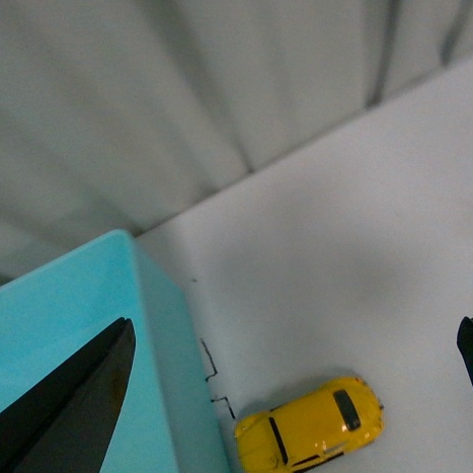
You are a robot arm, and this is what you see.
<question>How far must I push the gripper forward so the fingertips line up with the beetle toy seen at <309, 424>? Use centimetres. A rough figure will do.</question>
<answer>9 cm</answer>
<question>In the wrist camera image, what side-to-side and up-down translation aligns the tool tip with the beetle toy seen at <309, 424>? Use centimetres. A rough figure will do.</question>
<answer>3 cm to the right / 17 cm down</answer>
